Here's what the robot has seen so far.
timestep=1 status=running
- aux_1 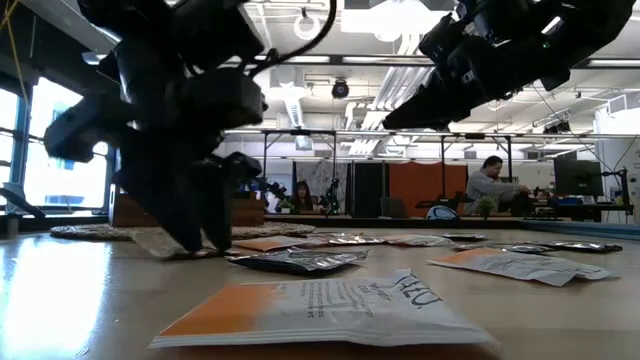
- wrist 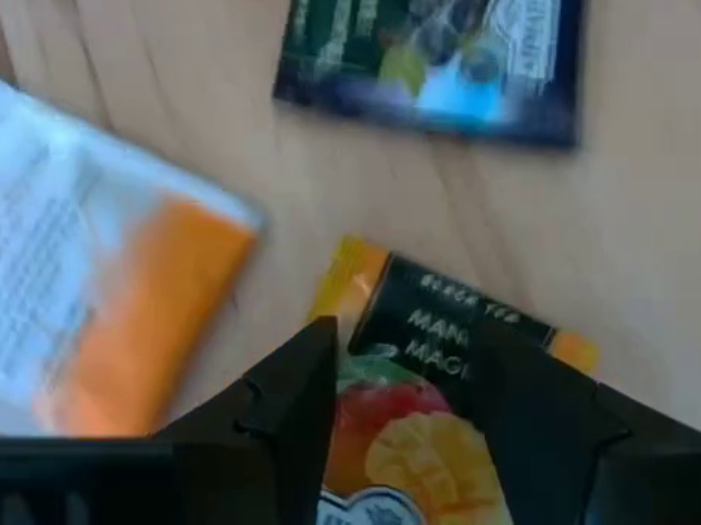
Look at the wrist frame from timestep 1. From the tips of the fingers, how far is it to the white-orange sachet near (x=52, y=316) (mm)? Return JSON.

{"answer_mm": 79}

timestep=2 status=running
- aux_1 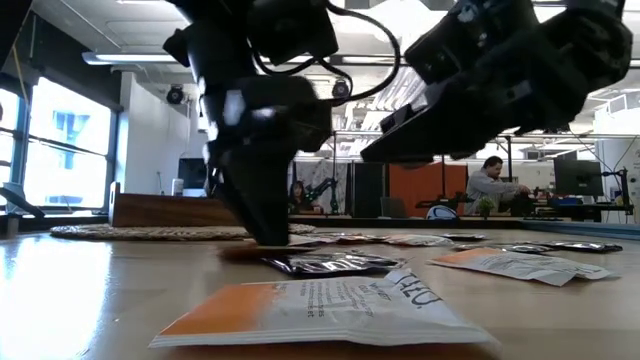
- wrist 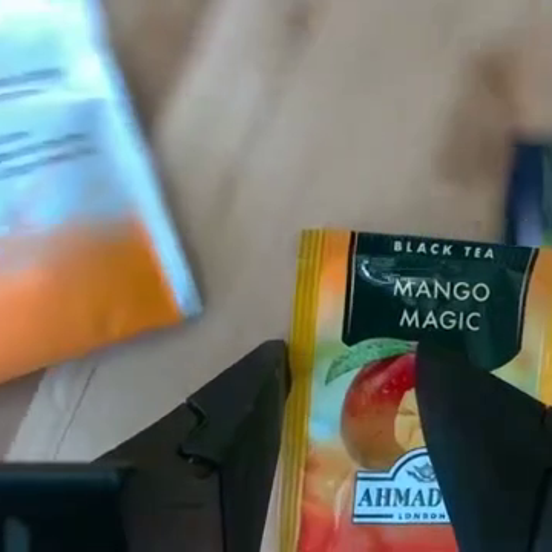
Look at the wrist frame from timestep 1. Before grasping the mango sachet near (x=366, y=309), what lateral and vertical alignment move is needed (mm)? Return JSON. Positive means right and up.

{"right_mm": -11, "up_mm": 8}

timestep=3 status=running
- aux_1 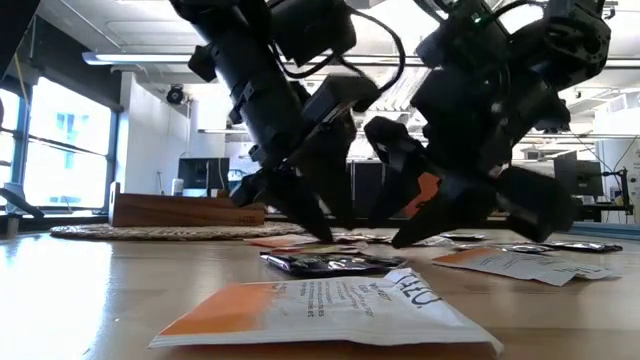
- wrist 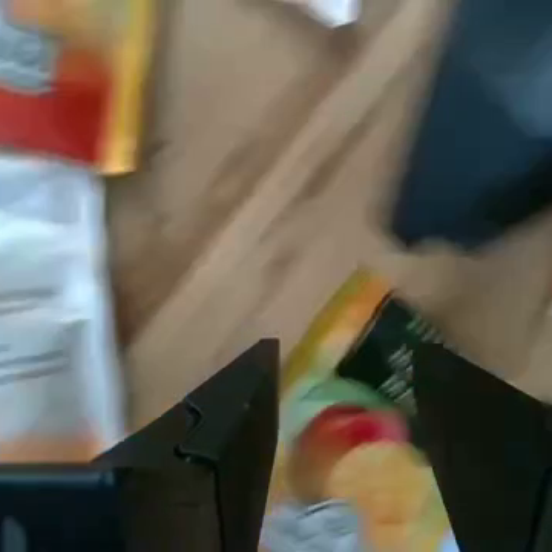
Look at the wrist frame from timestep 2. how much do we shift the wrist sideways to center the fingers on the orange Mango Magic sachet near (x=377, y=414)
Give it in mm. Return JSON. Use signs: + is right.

{"right_mm": 4}

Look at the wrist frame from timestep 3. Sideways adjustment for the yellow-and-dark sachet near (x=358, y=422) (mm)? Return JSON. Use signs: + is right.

{"right_mm": 1}

